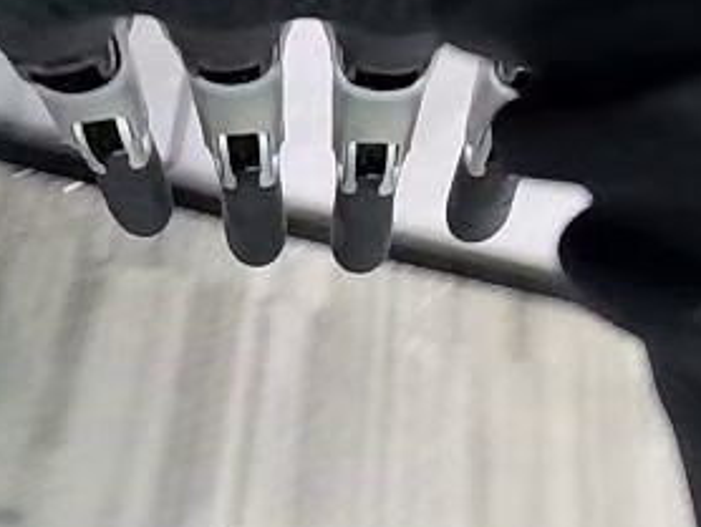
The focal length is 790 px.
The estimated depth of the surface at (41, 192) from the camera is 28.1 inches.
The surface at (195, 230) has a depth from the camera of 29.7 inches.
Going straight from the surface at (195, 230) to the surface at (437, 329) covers 10.3 inches.
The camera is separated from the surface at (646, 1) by 2.3 inches.
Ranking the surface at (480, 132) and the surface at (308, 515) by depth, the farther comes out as the surface at (308, 515).
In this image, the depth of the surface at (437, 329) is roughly 31.8 inches.
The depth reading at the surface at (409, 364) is 30.4 inches.
